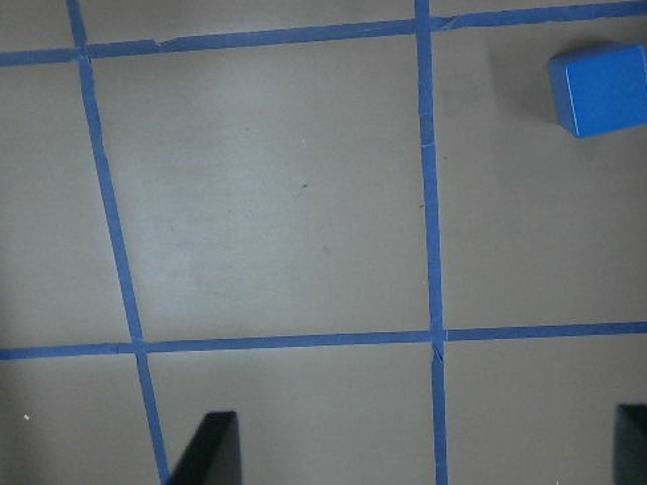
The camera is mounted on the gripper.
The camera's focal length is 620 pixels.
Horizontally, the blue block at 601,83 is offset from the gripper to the right.
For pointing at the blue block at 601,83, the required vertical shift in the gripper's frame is up.
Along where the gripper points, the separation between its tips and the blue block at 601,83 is 24 centimeters.
